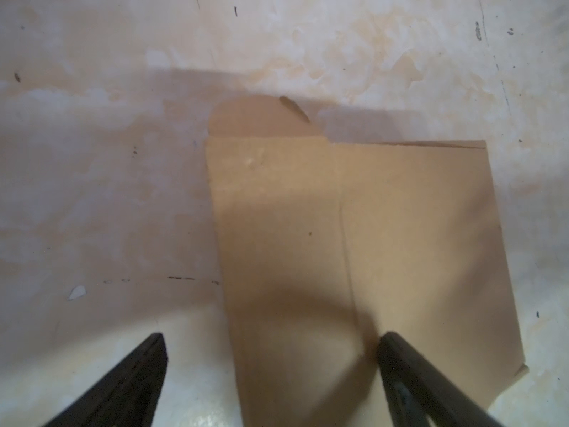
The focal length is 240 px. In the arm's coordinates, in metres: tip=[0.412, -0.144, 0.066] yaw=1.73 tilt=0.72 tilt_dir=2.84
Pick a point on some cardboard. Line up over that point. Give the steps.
Cardboard: at (340, 232)
Where the gripper would land: (270, 350)
Offset right in the picture ≈ 0.024 m
Offset up in the picture ≈ 0.042 m
Picture right, in the arm's axes = (cos(yaw), sin(yaw)) = (cos(1.73), sin(1.73)) = (-0.159, 0.987)
Picture up, in the arm's axes = (-sin(yaw), cos(yaw)) = (-0.987, -0.159)
Move = offset right × picture right + offset up × picture up = 0.024 × (-0.159, 0.987) + 0.042 × (-0.987, -0.159) = (-0.045, 0.017) m
New position = tip + move = (0.412, -0.144) + (-0.045, 0.017) = (0.367, -0.127) m
Length of the move = √((-0.045)² + 0.017²) = 0.048 m
Lined up already (within 0.02 m)? 0.048 ≥ 0.02, so no
